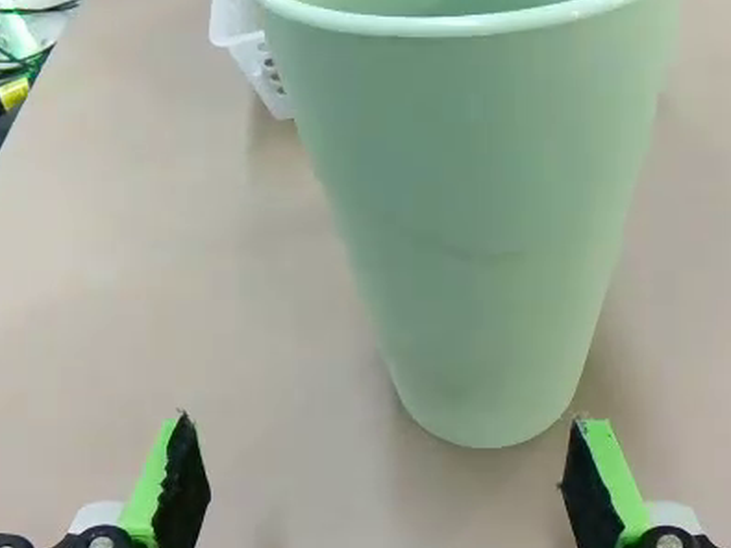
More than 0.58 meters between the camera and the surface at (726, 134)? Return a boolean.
false
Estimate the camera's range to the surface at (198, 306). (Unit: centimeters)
27.9
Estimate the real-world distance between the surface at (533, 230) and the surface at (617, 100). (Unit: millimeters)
31
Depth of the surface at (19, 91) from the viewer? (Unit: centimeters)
69.6
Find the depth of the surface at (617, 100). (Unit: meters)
0.107
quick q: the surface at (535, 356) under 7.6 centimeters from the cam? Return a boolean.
false
